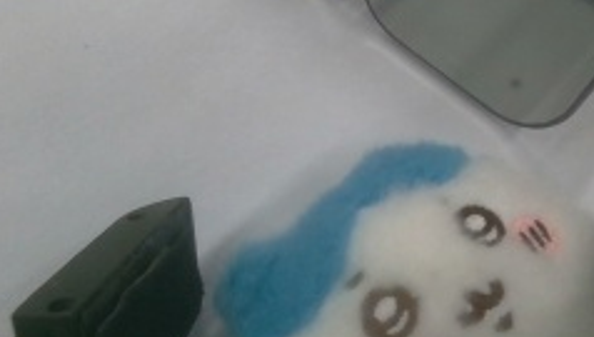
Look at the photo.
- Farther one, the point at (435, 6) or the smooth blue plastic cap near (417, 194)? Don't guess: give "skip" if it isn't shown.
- skip
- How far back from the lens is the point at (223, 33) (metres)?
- 0.142 meters
